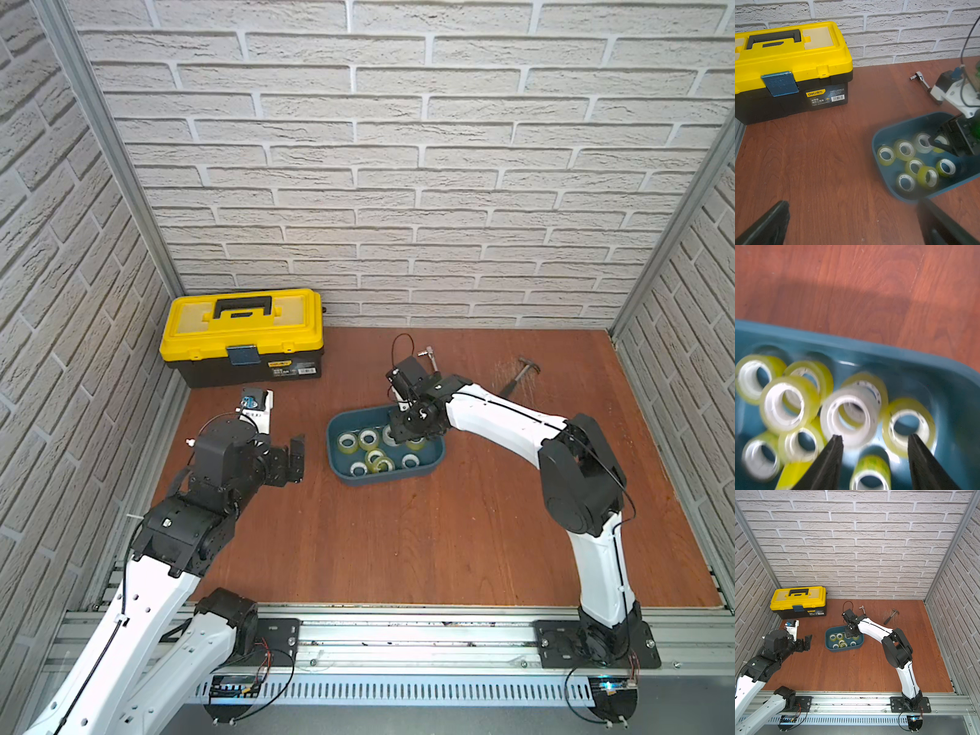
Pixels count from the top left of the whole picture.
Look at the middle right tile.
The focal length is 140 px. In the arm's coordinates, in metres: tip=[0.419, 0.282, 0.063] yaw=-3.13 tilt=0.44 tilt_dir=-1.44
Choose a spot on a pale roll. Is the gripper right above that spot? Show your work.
Pale roll: at (850, 417)
Going straight down, the gripper lands at: (880, 425)
Error right in the image ≈ -0.028 m
Error up in the image ≈ 0.006 m
Image right, in the arm's axes = (cos(yaw), sin(yaw)) = (cos(-3.13), sin(-3.13)) = (-1.000, -0.012)
Image up, in the arm's axes = (-sin(yaw), cos(yaw)) = (0.012, -1.000)
Move = error right · image right + error up · image up = -0.028 · (-1.000, -0.012) + 0.006 · (0.012, -1.000) = (0.028, -0.006) m
Target = tip + move = (0.419, 0.282) + (0.028, -0.006) = (0.447, 0.276) m
Distance to move = √(0.028² + (-0.006)²) = 0.029 m
Lined up (within 0.02 m)? 0.029 ≥ 0.02, so no
